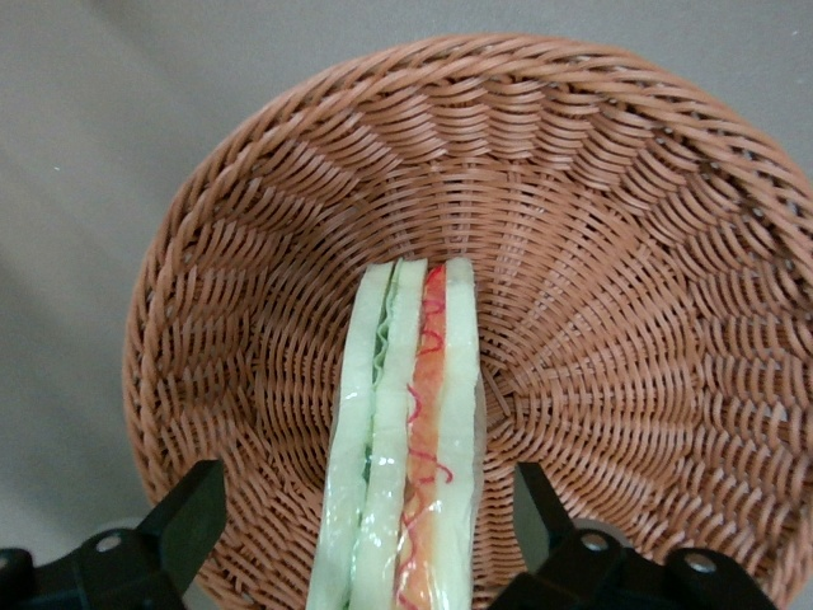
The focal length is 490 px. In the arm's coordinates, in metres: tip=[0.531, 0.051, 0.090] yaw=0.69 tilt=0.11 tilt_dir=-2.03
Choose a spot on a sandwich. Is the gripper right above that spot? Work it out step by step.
Sandwich: pixel (408, 445)
Spot straight below the gripper: (373, 469)
Error right in the picture ≈ 0.011 m
Error up in the picture ≈ 0.006 m
Picture right, in the arm's axes = (cos(yaw), sin(yaw)) = (cos(0.69), sin(0.69)) = (0.771, 0.637)
Picture up, in the arm's axes = (-sin(yaw), cos(yaw)) = (-0.637, 0.771)
Move = error right × picture right + error up × picture up = 0.011 × (0.771, 0.637) + 0.006 × (-0.637, 0.771) = (0.005, 0.012) m
New position = tip + move = (0.531, 0.051) + (0.005, 0.012) = (0.536, 0.063) m
Length of the move = √(0.005² + 0.012²) = 0.013 m
Lined up (within 0.02 m)? 0.013 < 0.02, so yes
